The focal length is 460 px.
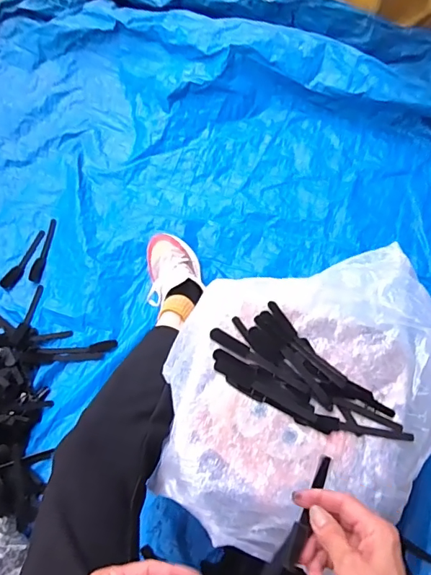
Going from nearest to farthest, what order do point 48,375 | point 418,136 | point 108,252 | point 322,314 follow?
point 322,314 → point 48,375 → point 108,252 → point 418,136

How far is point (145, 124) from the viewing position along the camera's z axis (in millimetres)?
1101

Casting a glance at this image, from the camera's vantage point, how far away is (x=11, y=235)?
100.3 cm

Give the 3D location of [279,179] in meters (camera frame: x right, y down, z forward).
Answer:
(0.139, -0.221, 1.038)

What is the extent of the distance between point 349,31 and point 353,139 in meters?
0.263

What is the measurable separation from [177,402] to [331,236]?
54.3cm

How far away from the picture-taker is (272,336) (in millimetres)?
601

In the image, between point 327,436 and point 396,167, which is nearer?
point 327,436

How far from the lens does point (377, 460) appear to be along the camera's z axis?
1.740 feet

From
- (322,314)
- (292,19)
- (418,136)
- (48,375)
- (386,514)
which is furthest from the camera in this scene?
(292,19)

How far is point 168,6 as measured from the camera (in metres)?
1.245

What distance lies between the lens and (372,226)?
96.2 cm

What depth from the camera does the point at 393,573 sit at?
11.71 inches

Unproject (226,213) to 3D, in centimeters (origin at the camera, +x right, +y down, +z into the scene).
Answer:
(2.6, -14.6, 100.4)

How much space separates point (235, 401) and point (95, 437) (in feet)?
0.569

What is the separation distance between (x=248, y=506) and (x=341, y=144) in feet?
2.761

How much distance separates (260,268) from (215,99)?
16.14 inches

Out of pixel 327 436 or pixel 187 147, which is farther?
pixel 187 147

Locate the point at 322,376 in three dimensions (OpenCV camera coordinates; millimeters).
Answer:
(137, 114, 574)

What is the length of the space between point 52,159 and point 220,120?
0.379 metres

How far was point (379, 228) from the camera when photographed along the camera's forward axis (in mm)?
960

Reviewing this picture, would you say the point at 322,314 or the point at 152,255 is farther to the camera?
the point at 152,255

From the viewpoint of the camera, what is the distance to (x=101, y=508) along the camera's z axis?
0.467 metres
